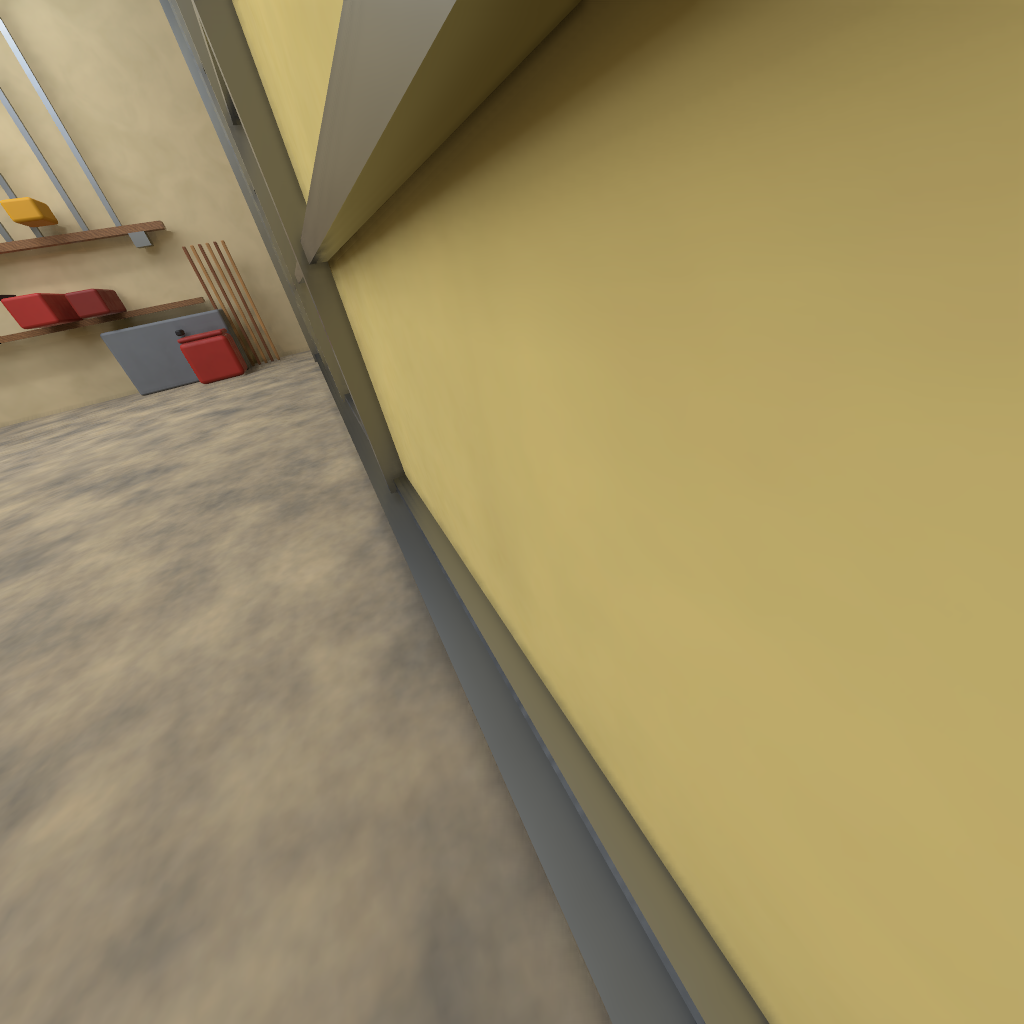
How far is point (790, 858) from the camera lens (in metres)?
0.187

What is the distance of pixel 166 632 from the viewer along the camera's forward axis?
100.1 centimetres

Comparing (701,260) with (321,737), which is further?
(321,737)

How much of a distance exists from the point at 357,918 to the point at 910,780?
2.091 ft

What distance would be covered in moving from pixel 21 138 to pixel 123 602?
602.2 centimetres

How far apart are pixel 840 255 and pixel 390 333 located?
1.884 ft

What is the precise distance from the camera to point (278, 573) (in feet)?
3.711

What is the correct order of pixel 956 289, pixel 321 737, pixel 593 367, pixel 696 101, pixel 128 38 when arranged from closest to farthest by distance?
pixel 956 289 < pixel 696 101 < pixel 593 367 < pixel 321 737 < pixel 128 38

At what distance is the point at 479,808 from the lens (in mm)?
559

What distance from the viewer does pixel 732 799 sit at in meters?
0.214

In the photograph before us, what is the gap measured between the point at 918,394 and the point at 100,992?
916 mm

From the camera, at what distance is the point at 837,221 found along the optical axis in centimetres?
8.4

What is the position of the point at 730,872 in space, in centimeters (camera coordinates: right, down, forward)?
(13.9, 22.9, 25.1)

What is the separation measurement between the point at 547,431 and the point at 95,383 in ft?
23.077

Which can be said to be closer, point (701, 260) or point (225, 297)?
point (701, 260)

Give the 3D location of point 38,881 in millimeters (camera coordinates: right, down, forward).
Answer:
(-698, 544, 580)

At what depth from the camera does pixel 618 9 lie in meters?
0.107

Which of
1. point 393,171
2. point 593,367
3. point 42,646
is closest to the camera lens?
point 593,367

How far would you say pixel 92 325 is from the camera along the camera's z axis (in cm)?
460.4

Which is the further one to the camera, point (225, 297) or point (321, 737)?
point (225, 297)

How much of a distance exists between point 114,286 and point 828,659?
22.877 feet

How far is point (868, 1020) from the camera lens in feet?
0.595

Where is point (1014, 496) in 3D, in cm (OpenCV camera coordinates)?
(9.7, -0.3, 7.6)
